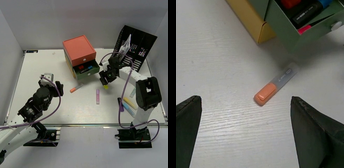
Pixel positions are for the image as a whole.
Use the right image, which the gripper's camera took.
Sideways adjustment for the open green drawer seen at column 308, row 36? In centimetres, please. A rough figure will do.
10 to the right
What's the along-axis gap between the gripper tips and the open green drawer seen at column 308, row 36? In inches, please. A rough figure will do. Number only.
7
